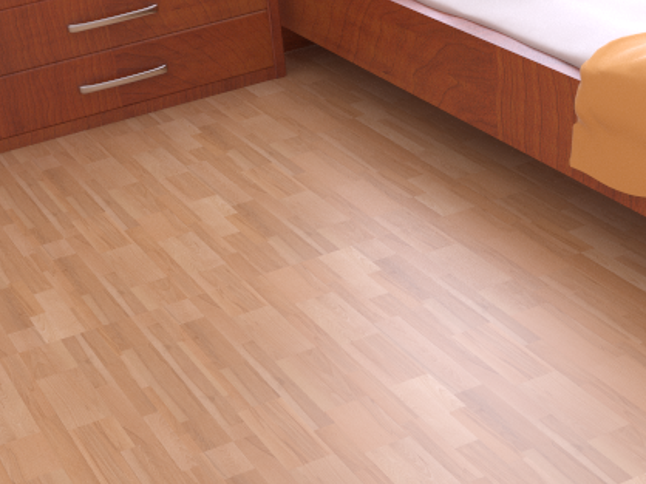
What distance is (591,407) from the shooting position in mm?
1941

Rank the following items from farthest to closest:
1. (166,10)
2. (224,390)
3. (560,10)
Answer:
(166,10) → (560,10) → (224,390)

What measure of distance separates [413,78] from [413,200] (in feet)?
1.10

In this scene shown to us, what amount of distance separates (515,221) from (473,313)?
33 cm

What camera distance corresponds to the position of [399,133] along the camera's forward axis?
2.91 meters

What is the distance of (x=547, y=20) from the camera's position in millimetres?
2502

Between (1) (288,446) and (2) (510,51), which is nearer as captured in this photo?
(1) (288,446)

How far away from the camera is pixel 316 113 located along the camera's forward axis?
3.06 meters

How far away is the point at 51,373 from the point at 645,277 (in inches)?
38.2

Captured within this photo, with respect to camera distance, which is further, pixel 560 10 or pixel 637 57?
pixel 560 10

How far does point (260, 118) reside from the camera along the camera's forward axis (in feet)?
10.1

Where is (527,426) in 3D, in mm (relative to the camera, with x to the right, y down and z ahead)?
(283, 255, 1915)

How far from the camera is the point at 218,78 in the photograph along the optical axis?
10.6 feet

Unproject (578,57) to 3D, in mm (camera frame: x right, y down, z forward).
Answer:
(431, -311, 2345)

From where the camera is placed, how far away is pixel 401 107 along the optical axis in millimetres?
3043

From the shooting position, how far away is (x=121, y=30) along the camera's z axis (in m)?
3.07

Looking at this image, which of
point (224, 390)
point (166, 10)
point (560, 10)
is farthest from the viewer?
point (166, 10)

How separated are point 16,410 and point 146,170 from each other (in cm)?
90

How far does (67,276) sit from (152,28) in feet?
2.78

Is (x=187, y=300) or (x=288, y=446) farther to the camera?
(x=187, y=300)

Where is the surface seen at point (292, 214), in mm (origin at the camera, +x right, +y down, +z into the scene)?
(-58, -53, 2606)

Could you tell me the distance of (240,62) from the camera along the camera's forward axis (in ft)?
10.6

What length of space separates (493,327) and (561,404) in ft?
0.78
